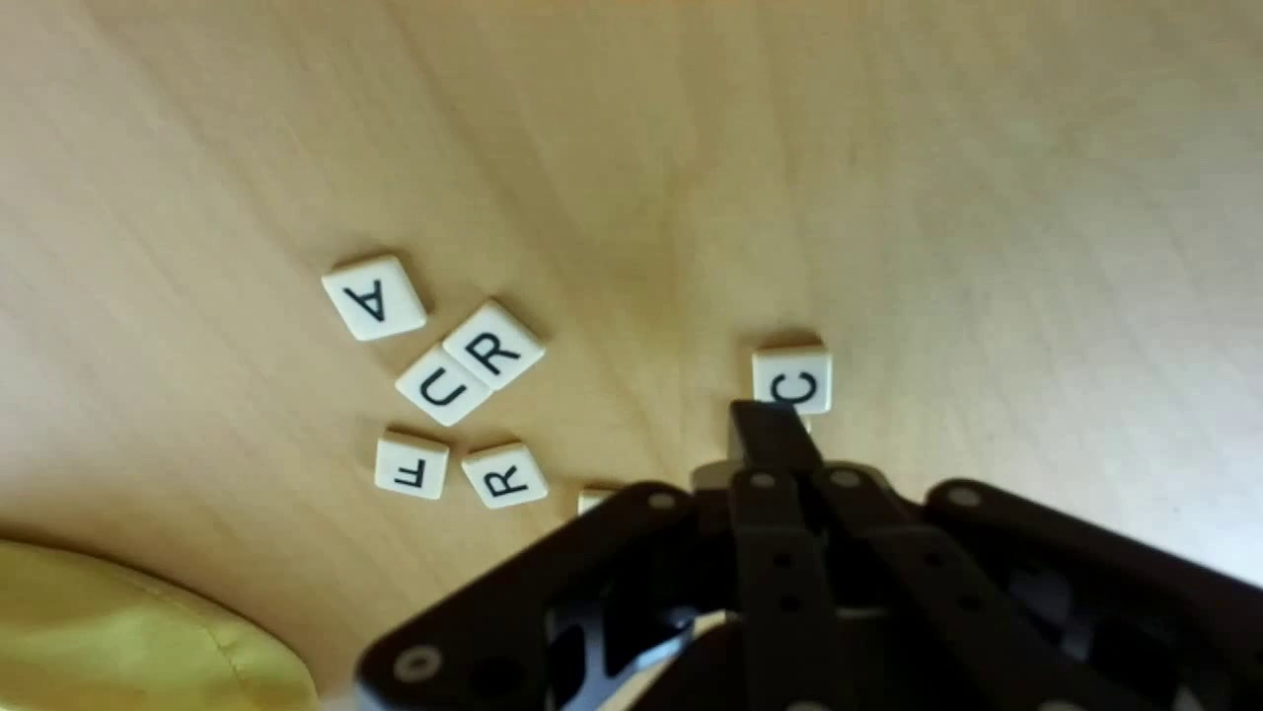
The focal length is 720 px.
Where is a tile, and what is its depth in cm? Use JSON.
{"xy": [375, 296], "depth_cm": 17.0}
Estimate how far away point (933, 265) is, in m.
0.162
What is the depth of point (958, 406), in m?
0.184
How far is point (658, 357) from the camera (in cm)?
18.0
